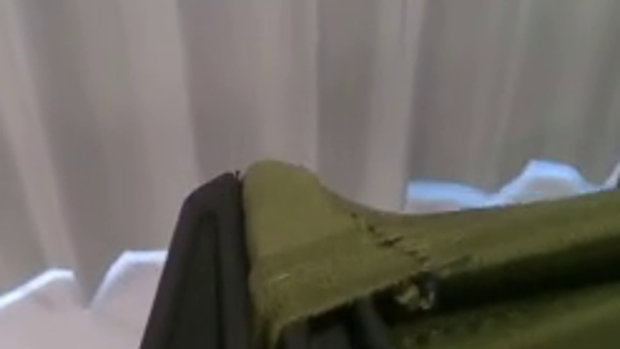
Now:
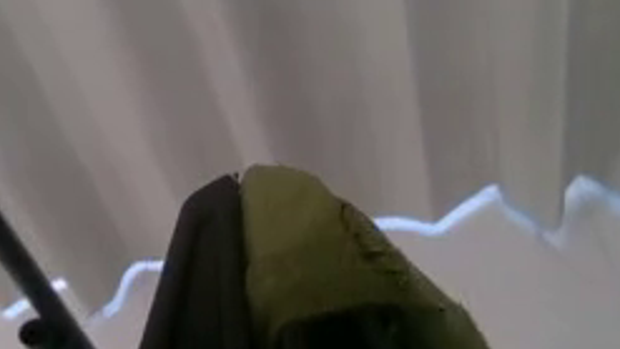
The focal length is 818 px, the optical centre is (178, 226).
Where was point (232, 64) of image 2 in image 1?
[19, 64]
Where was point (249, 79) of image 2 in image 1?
[36, 81]
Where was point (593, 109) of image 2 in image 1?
[340, 135]
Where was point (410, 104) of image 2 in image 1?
[185, 122]
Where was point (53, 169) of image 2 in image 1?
out of view
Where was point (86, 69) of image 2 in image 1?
out of view
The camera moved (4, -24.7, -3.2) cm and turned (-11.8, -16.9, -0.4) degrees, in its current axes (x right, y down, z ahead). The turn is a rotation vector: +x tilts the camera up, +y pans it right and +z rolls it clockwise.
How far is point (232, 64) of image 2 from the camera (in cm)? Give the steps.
Same point in image 1: (19, 64)
Lens distortion: small
With the camera's turn undone = (19, 64) rotated by (11.8, 16.9, 0.4) degrees = (263, -119)
Disparity in y = -119 - 64 = -183 px
Pixels from centre = -119 - 226 = -345 px
Depth = (focal length × move down - pixels from centre × move ahead) / disparity = (818 × (-24.7) - (-345) × (-3.2)) / (-183) = (-20204.6 - 1104) / (-183) = -21308.6 / (-183) = 116.4 cm
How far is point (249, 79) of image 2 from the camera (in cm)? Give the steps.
Same point in image 1: (36, 81)
Lens distortion: small
With the camera's turn undone = (36, 81) rotated by (11.8, 16.9, 0.4) degrees = (281, -102)
Disparity in y = -102 - 79 = -181 px
Pixels from centre = -102 - 226 = -328 px
Depth = (focal length × move down - pixels from centre × move ahead) / disparity = (818 × (-24.7) - (-328) × (-3.2)) / (-181) = (-20204.6 - 1049.6) / (-181) = -21254.2 / (-181) = 117.4 cm
